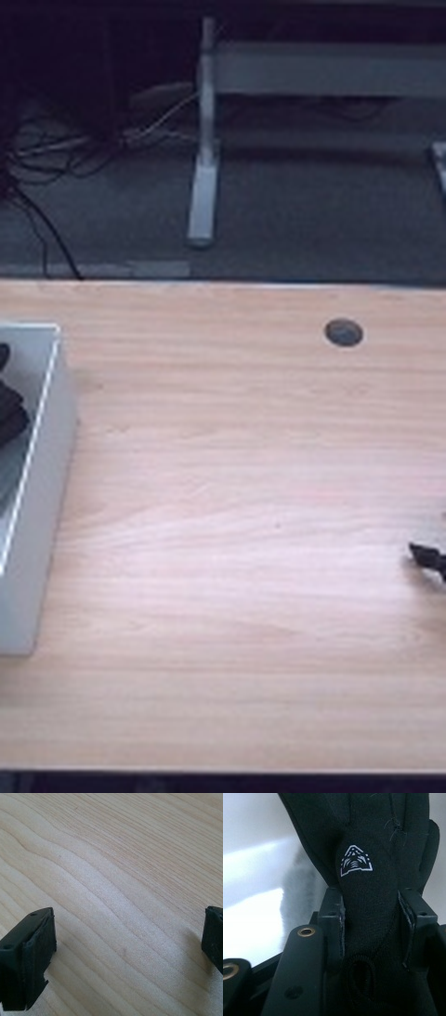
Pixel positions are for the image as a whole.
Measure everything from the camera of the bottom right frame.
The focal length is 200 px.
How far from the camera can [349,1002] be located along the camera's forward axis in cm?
8.8

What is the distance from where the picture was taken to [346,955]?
0.091 metres

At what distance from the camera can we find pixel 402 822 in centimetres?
12.3

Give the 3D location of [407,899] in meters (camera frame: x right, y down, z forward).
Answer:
(0.034, -0.002, 0.091)

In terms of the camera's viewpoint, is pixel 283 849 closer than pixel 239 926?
No

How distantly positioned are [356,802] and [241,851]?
155 mm

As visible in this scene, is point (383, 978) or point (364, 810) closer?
point (383, 978)

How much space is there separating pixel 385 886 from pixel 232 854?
0.188 metres

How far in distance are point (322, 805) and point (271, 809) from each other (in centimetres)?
10.7

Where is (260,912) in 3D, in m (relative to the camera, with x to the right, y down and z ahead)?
(-0.074, 0.008, 0.212)

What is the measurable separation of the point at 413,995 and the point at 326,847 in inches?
3.62

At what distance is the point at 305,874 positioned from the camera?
225mm

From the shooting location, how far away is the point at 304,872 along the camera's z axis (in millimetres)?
226

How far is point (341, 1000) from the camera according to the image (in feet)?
0.290

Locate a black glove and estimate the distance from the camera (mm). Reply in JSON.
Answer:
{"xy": [377, 849], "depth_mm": 107}

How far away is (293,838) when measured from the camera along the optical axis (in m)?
0.234

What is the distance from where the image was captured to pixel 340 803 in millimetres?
117

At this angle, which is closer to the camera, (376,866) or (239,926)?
(376,866)
